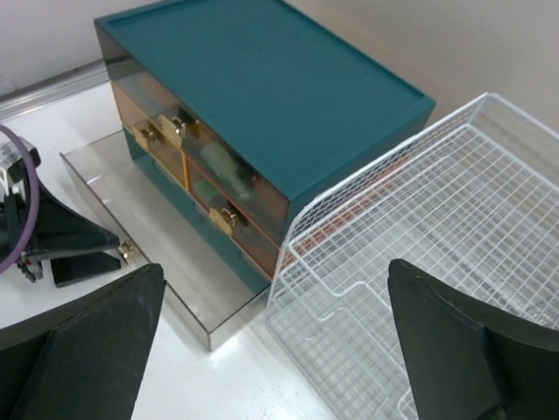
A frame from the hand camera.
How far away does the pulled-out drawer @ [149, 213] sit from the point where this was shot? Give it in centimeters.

I'd say 57.5 cm.

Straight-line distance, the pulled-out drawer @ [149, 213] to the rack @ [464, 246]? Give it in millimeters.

The distance is about 468 mm.

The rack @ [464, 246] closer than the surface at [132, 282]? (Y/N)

N

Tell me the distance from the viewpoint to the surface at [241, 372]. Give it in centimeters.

Estimated at 45.8 cm.

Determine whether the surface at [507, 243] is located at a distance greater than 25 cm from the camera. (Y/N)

Y

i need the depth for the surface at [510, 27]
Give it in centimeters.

It's about 41.4 cm away.

